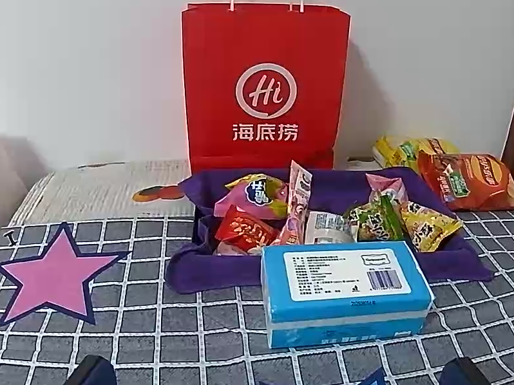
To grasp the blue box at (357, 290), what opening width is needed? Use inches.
About 3.8 inches.
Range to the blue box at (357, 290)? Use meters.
About 0.352 meters.
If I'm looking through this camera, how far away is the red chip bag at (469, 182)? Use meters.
About 0.570 meters.
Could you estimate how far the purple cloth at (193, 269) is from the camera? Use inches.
About 16.2 inches.
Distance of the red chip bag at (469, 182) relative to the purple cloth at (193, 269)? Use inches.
About 17.5 inches.
